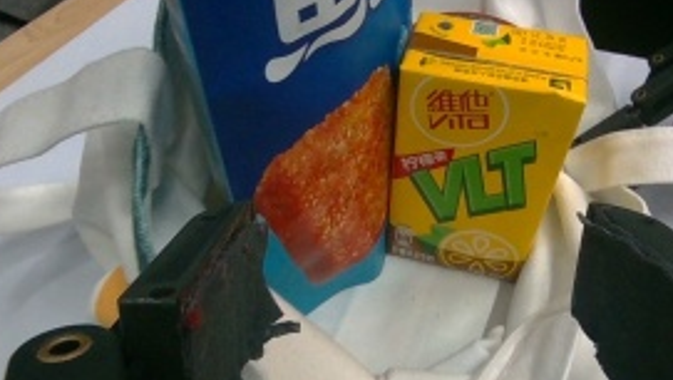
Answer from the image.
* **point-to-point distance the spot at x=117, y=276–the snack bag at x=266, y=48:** 10.4 cm
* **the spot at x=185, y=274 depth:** 7.6 cm
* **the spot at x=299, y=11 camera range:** 14.5 cm
